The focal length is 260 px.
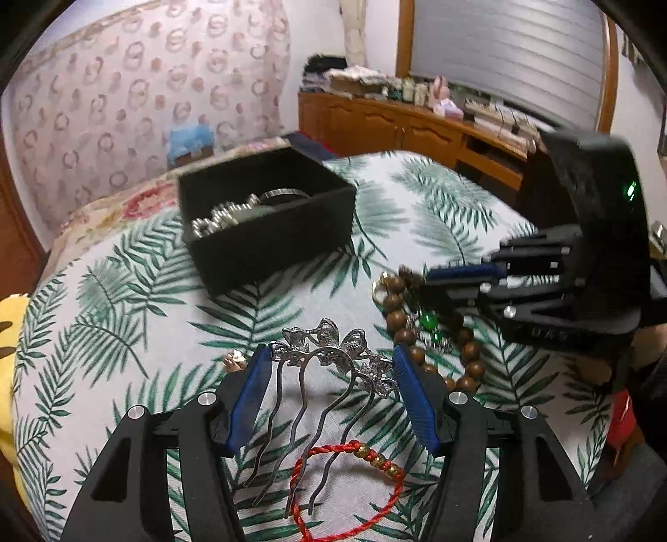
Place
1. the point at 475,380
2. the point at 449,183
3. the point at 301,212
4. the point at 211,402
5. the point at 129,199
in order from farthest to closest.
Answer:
the point at 129,199, the point at 449,183, the point at 301,212, the point at 475,380, the point at 211,402

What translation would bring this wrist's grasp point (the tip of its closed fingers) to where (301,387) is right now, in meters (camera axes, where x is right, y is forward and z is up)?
(-0.017, 0.003, -0.023)

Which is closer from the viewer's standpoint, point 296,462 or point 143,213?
point 296,462

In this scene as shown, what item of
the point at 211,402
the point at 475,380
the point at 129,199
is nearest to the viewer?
the point at 211,402

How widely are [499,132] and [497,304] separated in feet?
4.940

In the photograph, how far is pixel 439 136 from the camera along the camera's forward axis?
109.7 cm

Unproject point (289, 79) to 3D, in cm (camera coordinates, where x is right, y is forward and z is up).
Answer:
(-36.9, 164.9, 173.2)

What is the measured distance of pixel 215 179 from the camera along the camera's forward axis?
22.8cm

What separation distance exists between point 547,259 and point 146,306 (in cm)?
30.6

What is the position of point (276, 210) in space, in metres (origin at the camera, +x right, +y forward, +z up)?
(-0.037, 0.158, 0.047)

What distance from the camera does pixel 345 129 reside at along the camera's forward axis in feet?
5.227

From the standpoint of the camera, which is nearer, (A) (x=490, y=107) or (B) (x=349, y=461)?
(B) (x=349, y=461)

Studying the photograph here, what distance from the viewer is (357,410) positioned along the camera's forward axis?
0.431ft

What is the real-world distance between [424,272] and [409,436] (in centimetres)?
13.2

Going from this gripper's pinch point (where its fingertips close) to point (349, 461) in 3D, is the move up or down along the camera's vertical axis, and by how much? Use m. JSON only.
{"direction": "down", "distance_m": 0.058}

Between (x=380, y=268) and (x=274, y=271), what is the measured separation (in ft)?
0.277

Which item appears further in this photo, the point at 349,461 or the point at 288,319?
the point at 288,319

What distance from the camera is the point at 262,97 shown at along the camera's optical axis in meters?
1.602

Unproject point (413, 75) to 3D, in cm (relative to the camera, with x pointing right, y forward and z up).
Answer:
(59.8, 137.7, 155.9)

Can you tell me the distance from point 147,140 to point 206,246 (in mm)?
2000

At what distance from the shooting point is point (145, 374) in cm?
13.2

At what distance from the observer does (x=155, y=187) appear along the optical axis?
92.5 cm

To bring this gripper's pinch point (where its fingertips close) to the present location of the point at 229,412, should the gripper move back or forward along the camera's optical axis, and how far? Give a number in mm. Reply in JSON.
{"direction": "back", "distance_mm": 59}

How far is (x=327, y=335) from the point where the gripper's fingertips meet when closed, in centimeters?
1.3

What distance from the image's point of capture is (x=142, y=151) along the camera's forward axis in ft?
4.285

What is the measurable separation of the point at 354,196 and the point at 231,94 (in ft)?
6.709

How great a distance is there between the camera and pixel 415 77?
1.390 meters
